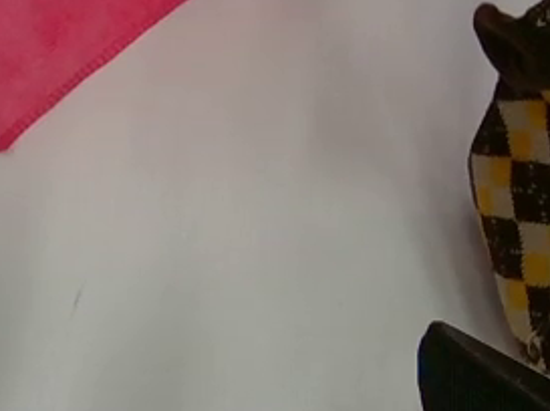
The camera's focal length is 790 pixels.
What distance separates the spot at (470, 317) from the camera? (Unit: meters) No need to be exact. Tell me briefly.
The z-distance from the camera to the spot at (470, 317) is 0.35 meters.
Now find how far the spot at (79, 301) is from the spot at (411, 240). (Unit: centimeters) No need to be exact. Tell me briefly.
As the crow flies, the spot at (411, 240) to the spot at (79, 301) is 15 centimeters.
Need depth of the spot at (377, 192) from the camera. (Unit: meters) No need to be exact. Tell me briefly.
The camera is separated from the spot at (377, 192) by 0.36 meters.
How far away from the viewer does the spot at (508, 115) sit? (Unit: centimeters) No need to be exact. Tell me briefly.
The camera sees the spot at (508, 115) at a depth of 30 centimeters.
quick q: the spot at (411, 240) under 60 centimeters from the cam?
Yep
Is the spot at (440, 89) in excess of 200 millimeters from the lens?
Yep
